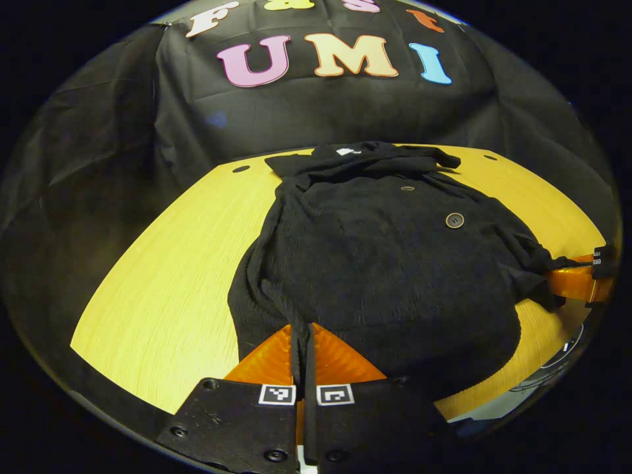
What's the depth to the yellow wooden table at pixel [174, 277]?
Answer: That's 7.4 inches.
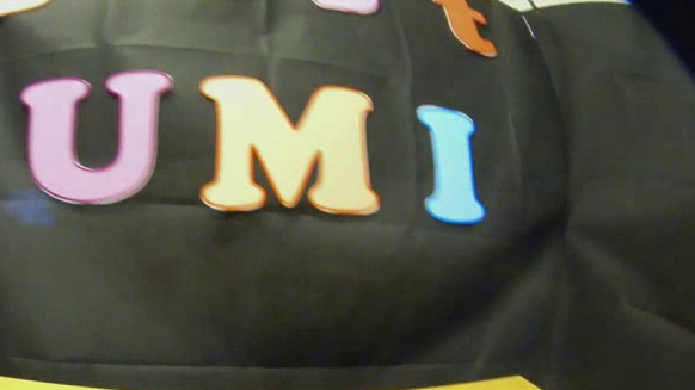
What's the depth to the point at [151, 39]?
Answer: That's 25.4 inches.
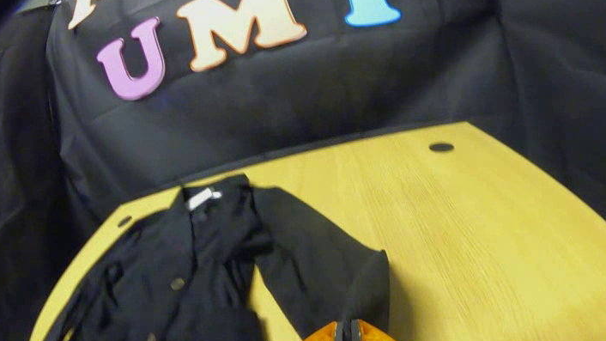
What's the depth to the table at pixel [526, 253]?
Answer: That's 9.2 inches.
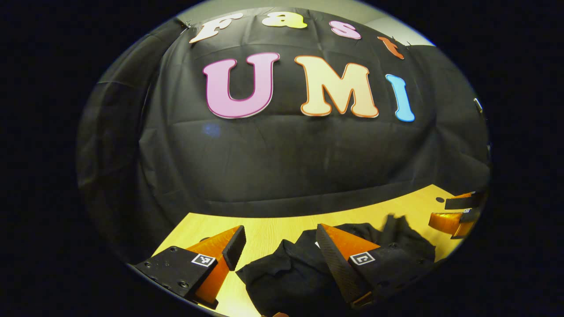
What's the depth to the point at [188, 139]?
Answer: That's 17.3 inches.
